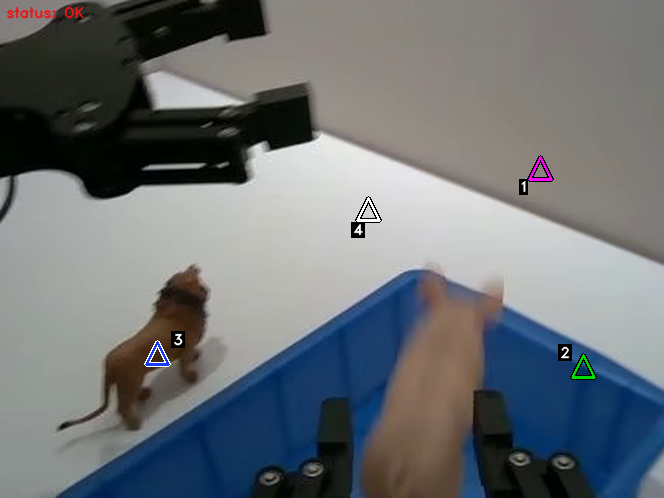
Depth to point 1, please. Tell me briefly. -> The distance between the lens and point 1 is 53.9 centimeters.
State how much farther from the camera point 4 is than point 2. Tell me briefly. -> Depth-wise, point 4 exceeds point 2 by 28.2 centimeters.
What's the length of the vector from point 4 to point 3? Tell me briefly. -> The direct distance between point 4 and point 3 works out to 26.5 centimeters.
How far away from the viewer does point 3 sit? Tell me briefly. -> Point 3 appears at a camera distance of 38.5 centimeters.
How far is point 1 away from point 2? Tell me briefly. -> distance from point 1 to point 2 is roughly 27.8 centimeters
